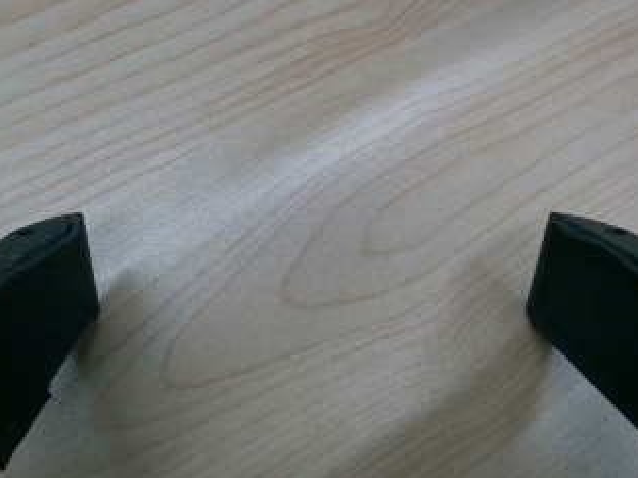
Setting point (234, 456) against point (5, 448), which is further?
point (234, 456)

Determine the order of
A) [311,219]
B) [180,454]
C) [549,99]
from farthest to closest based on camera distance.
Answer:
1. [549,99]
2. [311,219]
3. [180,454]

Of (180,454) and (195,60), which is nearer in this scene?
(180,454)

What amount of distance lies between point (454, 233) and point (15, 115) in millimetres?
112

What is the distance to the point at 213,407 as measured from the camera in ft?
0.28

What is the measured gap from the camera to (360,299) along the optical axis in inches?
3.84

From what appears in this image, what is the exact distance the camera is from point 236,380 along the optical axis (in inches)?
3.49

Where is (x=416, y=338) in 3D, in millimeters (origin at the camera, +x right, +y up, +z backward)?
(20, -21, -96)

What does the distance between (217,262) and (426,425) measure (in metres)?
0.06

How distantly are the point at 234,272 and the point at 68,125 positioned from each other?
5.7 centimetres

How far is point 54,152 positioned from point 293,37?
0.07 metres

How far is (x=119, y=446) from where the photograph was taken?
8.2 centimetres

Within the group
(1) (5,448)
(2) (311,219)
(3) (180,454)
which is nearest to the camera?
(1) (5,448)

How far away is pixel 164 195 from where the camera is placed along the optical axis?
0.333ft

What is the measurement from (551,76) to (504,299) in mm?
68

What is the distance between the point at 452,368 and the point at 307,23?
99mm

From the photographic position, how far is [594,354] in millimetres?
77

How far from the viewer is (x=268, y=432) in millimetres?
86

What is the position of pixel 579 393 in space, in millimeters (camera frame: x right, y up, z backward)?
(53, -32, -95)

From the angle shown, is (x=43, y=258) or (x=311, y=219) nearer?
(x=43, y=258)

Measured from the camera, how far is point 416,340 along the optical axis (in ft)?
0.31

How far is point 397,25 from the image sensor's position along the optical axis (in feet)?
0.42

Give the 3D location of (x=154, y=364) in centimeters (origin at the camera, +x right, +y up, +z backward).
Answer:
(-3.4, -2.6, -8.8)
